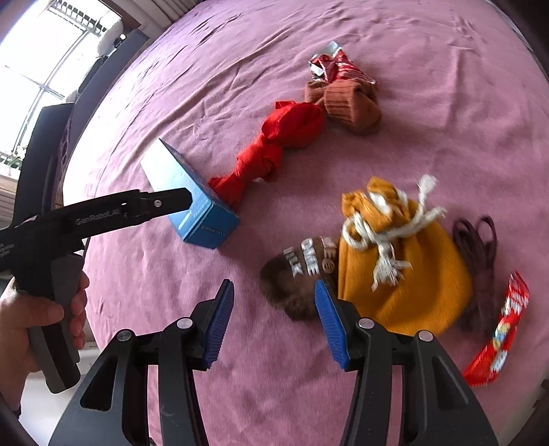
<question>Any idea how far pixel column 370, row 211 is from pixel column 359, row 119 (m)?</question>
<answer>0.098</answer>
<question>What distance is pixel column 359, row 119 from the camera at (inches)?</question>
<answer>6.3</answer>
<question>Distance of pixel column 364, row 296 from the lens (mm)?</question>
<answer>133</answer>
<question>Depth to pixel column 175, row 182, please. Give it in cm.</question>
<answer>19.4</answer>
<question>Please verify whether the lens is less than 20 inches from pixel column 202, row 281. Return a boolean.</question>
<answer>True</answer>
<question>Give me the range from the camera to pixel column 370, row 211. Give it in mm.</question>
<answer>121</answer>
